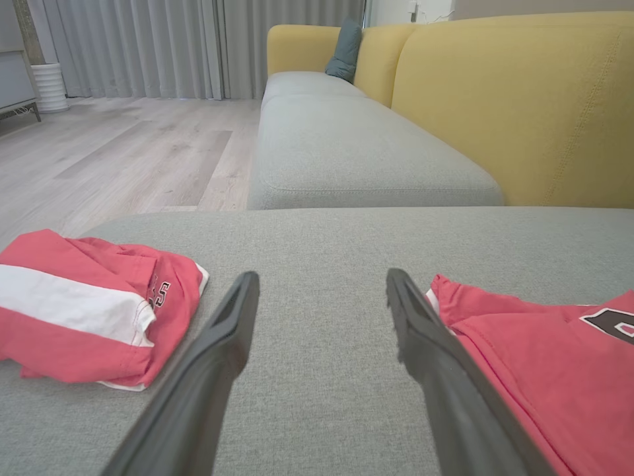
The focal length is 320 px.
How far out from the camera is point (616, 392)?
0.186 meters

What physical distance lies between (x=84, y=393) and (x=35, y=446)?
39 mm

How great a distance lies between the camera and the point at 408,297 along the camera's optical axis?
8.9 centimetres

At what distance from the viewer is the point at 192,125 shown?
248.4 centimetres

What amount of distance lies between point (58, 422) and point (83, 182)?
1.592 m

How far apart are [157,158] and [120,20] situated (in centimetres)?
234.7

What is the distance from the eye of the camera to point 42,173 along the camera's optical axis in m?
1.554

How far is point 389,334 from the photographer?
0.265 m

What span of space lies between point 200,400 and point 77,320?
227 mm

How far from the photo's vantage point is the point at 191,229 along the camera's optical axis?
422 millimetres

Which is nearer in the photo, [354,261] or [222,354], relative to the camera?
[222,354]

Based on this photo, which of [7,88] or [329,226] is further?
[7,88]

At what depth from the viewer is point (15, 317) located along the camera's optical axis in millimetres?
228

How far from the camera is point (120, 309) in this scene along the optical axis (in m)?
0.233

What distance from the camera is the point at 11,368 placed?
237mm

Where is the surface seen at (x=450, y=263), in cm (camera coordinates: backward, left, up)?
(-34.9, -14.6, -2.8)

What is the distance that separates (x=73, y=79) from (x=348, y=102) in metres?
3.405

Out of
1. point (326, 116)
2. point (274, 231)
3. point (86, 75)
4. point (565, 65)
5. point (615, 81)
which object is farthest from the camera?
point (86, 75)

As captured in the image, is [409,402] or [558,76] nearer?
[409,402]

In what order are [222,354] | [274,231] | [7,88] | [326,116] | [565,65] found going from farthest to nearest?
[7,88] > [326,116] > [565,65] > [274,231] > [222,354]

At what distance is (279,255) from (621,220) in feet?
1.749

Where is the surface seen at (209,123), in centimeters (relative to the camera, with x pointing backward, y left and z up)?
(-254.4, 83.7, 89.1)

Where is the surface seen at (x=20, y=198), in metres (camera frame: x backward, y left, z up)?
(-1.312, 1.225, 0.167)
